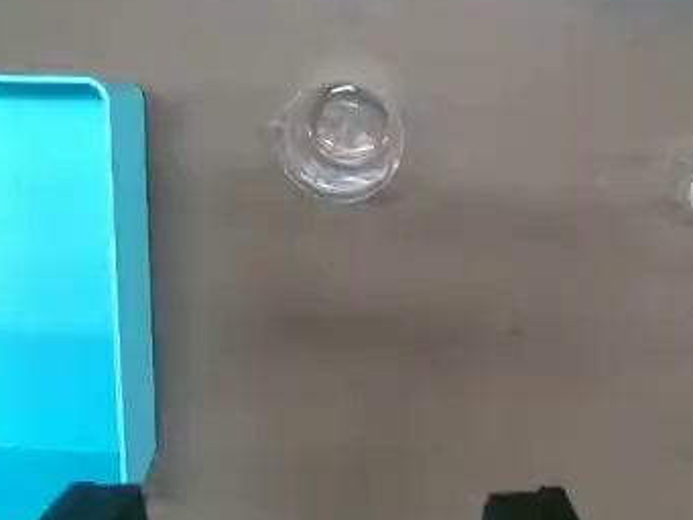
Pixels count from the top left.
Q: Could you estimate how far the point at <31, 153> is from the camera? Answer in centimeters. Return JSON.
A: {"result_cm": 60.1}
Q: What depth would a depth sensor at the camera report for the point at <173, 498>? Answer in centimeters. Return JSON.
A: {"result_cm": 67.6}
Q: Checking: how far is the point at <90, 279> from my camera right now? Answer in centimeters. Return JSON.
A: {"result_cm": 62.6}
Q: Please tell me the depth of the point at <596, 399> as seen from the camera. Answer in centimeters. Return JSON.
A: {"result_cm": 62.9}
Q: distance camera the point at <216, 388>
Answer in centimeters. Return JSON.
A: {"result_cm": 64.5}
